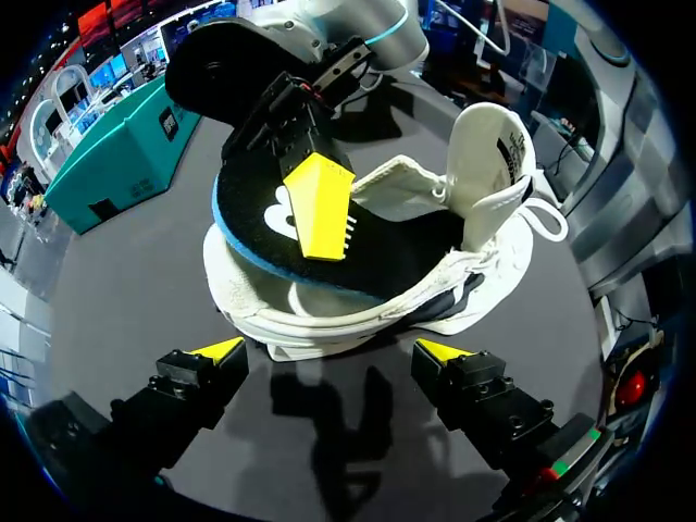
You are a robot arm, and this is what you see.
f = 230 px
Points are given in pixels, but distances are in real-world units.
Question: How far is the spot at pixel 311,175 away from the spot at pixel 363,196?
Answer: roughly 54 mm

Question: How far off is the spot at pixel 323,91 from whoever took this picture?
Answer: roughly 104 mm

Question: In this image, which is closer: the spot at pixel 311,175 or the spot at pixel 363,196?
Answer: the spot at pixel 311,175

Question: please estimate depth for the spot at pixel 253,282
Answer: roughly 100 mm

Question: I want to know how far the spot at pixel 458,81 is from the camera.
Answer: roughly 2333 mm

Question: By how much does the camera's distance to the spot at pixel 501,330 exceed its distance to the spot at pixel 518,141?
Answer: roughly 123 mm

